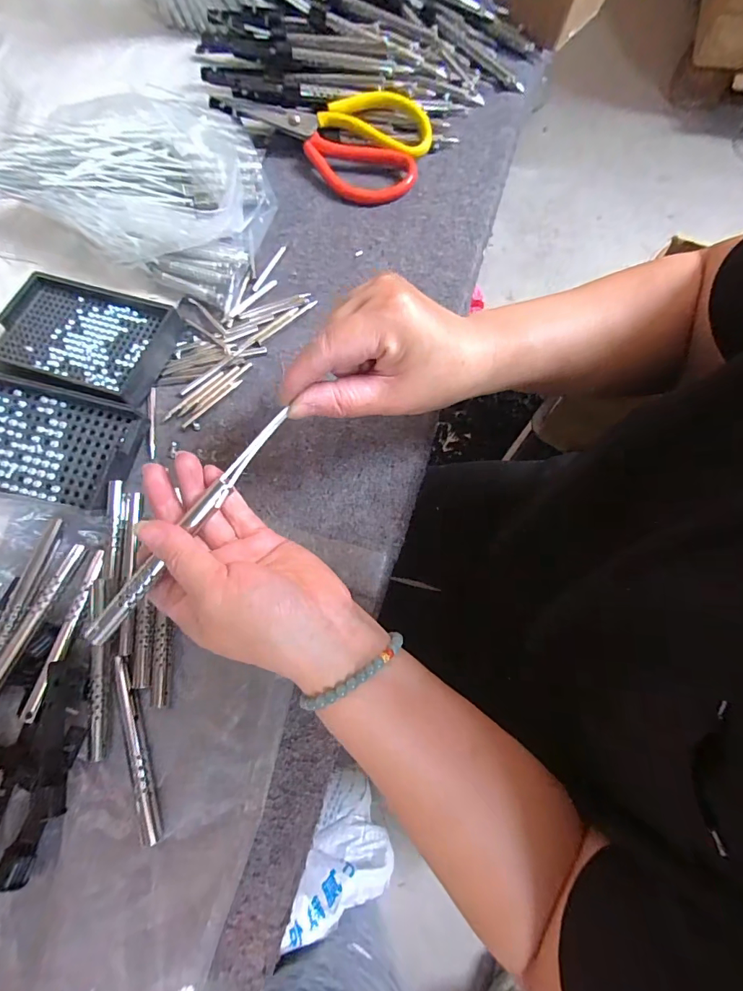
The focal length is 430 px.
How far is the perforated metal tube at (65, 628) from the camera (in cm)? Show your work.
Edges: (104, 550), (23, 725)
True span ≈ 12.3 cm
Span in the image = √((104 − 23)² + (725 − 550)²) = 193 px
Distance from the camera = focal length × true span ÷ span in the image = 430 × 12.3 ÷ 193 = 27.4 cm
